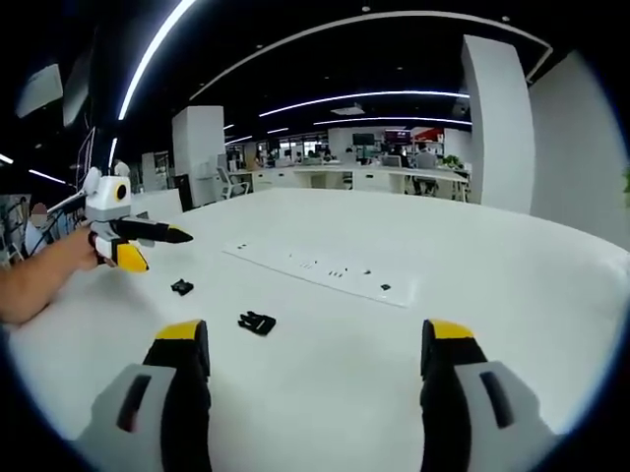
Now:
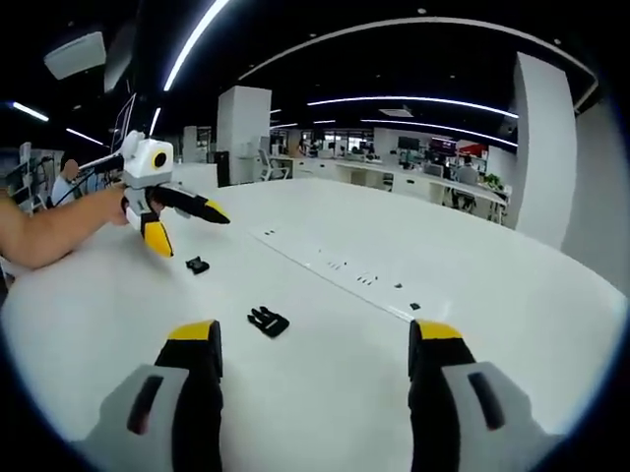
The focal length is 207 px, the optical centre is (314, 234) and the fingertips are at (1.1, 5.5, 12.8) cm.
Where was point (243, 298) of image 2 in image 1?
[229, 307]
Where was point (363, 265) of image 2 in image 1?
[333, 260]
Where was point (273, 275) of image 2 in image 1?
[252, 283]
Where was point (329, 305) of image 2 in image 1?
[308, 300]
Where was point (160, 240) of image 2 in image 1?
[135, 259]
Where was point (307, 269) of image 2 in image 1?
[281, 273]
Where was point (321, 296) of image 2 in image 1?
[299, 294]
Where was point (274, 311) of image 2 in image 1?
[260, 313]
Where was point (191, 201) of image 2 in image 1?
[153, 228]
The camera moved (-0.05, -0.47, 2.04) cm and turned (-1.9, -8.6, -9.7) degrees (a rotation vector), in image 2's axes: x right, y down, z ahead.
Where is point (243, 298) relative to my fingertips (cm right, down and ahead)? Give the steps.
Match in image 1: (229, 307)
Lens distortion: too large to triangulate
Depth: about 17.6 cm
Right of the camera: about -6.5 cm
Down from the camera: about 5.8 cm
Offset = (right, down, depth) - fingertips = (-6.5, 5.8, 17.6) - (1.1, 5.5, 12.8) = (-7.6, 0.3, 4.8) cm
Between the fingers? no
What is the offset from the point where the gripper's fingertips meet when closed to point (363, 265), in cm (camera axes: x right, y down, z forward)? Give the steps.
Match in image 1: (333, 260)
Lens distortion: small
Corrected for the turn = (333, 260) rotated by (1.9, 8.6, 9.7) degrees = (360, 259)
Parallax in y = 259 - 265 = -6 px, too small to triangulate
Depth: about 23.8 cm
Right of the camera: about 5.8 cm
Down from the camera: about 3.7 cm
Offset = (right, down, depth) - fingertips = (5.8, 3.7, 23.8) - (1.1, 5.5, 12.8) = (4.7, -1.8, 11.0) cm
Between the fingers? no
